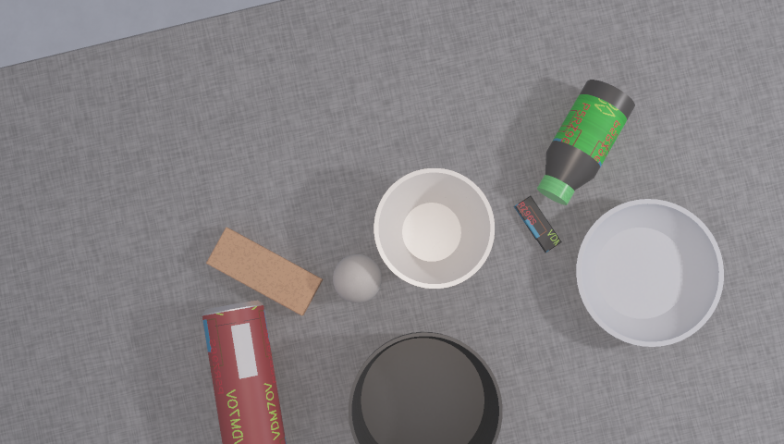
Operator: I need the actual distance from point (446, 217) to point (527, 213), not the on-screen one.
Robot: 2.9 in
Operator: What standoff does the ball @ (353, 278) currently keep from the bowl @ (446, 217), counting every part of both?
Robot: 0.6 in
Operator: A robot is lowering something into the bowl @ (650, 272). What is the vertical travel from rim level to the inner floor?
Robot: 1.0 in
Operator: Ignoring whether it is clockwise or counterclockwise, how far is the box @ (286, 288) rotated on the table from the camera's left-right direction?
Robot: 28 deg
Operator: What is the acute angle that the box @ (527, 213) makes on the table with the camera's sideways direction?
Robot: 57 deg
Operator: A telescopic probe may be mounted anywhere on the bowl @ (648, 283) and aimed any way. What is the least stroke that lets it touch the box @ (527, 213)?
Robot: 0.9 in
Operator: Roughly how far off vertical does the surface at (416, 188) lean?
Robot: 23 deg
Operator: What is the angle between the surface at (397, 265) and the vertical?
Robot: 22 deg
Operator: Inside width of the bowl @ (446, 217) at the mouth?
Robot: 3.7 in
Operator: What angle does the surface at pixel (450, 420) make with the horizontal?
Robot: 0 deg
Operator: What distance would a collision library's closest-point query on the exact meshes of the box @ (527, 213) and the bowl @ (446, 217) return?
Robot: 1.7 in
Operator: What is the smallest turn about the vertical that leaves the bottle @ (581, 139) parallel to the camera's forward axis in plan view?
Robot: 31 deg
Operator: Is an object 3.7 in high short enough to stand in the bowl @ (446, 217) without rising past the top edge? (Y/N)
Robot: N
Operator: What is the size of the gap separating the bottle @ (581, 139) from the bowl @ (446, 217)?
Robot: 2.1 in
